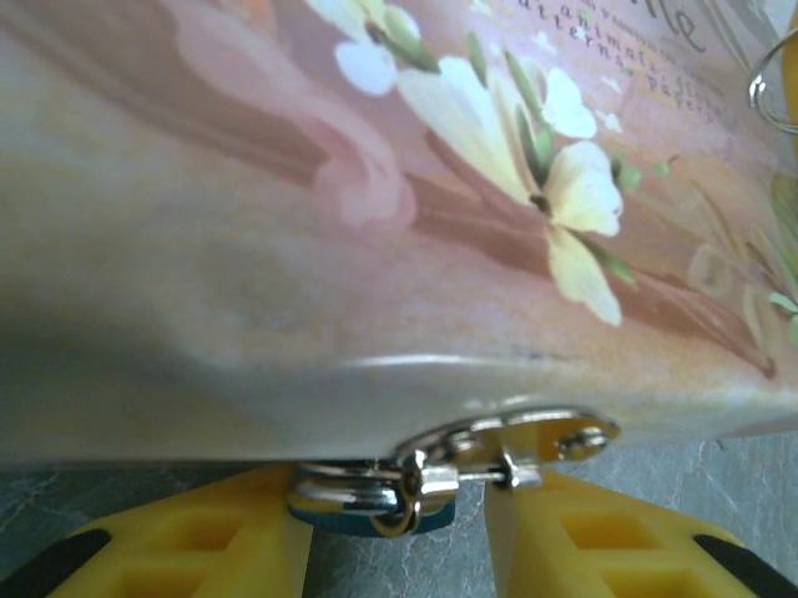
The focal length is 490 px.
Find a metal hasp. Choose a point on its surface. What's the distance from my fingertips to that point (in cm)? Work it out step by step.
Where the fingertips would meet: at (399, 481), depth ≈ 9.4 cm
Metal hasp: at (503, 449), depth ≈ 6.1 cm
Forward = object depth - fingertip depth = 6.1 - 9.4 = -3.3 cm
Right of the fingertips ≈ 1.2 cm
Down from the fingertips ≈ -1.6 cm
Distance = sqrt(forward^2 + right^2 + down^2) = sqrt((-3.3)^2 + 1.2^2 + (-1.6)^2) = 3.9 cm
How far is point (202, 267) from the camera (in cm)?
4.2
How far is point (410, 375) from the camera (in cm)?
4.7
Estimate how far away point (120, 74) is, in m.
0.04
